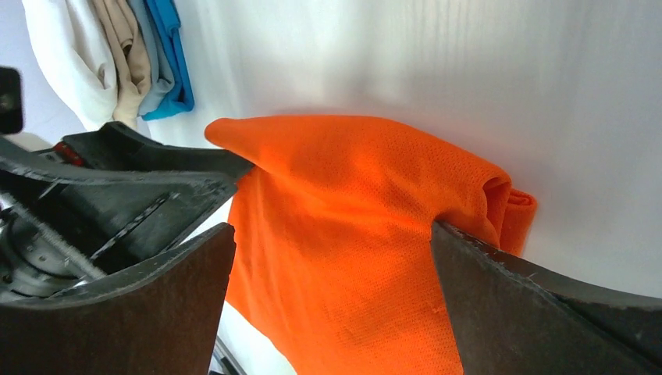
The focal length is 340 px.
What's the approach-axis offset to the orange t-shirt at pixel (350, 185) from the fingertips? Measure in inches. 1
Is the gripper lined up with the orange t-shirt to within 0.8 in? yes
